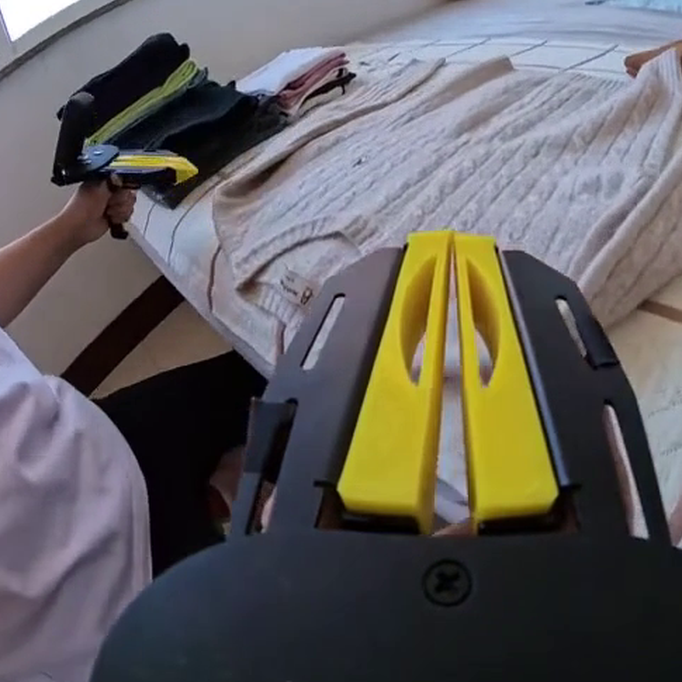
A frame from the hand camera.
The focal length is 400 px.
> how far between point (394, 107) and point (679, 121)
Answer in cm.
Roughly 49.9cm.
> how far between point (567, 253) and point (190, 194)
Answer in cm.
Roughly 72.3cm.
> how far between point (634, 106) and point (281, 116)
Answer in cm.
Roughly 71.9cm.
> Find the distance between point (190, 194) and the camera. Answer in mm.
Maybe 764mm.
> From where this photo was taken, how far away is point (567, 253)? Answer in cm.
About 29.5cm from the camera.
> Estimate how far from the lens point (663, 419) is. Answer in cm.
It's about 19.8cm away.
